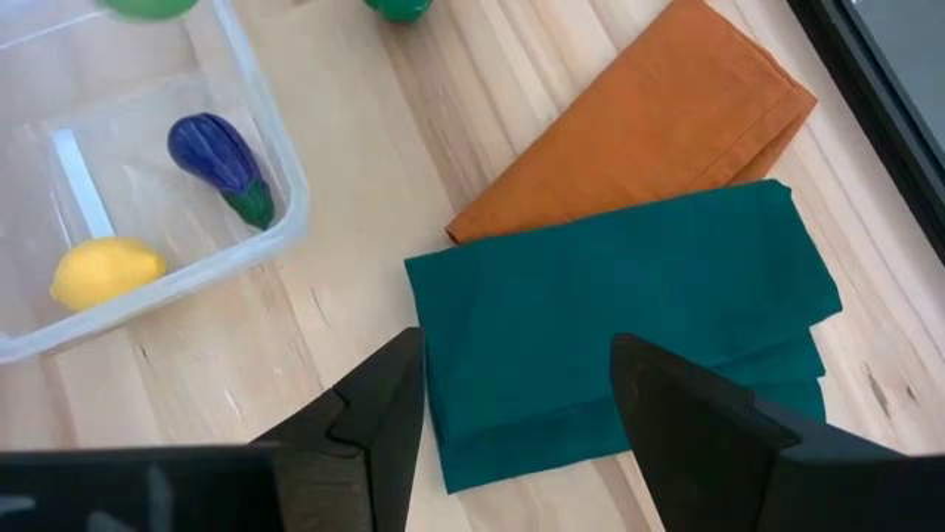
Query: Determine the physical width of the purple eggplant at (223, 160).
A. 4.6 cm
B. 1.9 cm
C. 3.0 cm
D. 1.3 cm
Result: C
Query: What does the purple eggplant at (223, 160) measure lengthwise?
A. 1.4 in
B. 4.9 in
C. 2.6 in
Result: C
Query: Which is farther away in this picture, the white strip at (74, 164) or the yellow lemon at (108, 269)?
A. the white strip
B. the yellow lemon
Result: A
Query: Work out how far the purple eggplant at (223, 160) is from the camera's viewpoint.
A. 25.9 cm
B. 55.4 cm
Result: A
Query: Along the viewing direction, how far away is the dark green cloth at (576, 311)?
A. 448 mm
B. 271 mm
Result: B
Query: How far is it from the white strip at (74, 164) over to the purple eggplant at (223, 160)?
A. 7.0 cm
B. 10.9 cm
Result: B
